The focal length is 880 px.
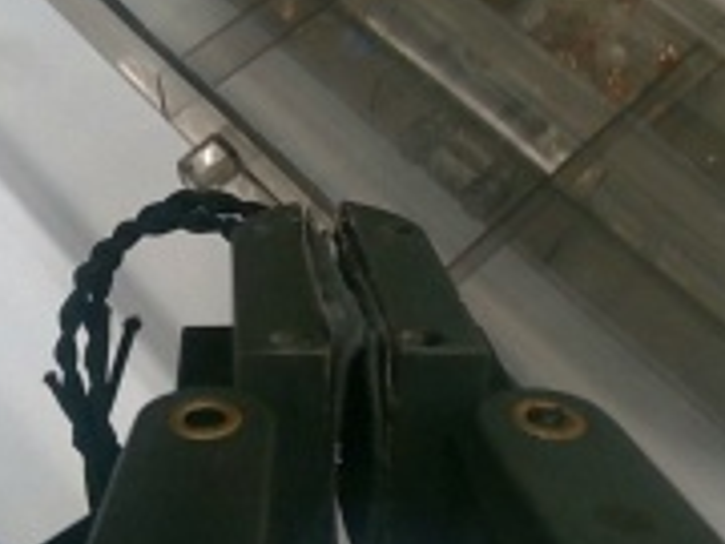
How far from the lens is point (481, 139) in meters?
0.24

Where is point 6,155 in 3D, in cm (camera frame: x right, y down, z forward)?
(-11.3, -3.7, 26.5)

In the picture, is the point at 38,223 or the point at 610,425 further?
the point at 38,223

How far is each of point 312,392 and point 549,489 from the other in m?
0.02

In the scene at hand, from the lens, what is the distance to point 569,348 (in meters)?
0.26

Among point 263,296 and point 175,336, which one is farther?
point 175,336

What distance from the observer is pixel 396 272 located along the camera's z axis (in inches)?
3.62

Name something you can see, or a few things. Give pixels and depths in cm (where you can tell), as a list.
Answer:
- small knob (207, 163): 17.3 cm
- black twisted cord (98, 300)

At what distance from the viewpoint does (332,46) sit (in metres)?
0.27

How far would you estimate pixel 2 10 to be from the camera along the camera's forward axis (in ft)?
0.95

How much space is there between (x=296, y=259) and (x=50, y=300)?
17.4 centimetres

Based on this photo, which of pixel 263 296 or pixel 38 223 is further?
pixel 38 223

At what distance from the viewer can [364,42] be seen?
0.851 ft

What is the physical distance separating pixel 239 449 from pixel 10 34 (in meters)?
0.26

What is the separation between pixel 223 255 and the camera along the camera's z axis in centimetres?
26.0

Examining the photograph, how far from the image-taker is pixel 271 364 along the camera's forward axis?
0.08 metres

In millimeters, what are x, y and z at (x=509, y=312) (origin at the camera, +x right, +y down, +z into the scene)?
(41, 11, 261)
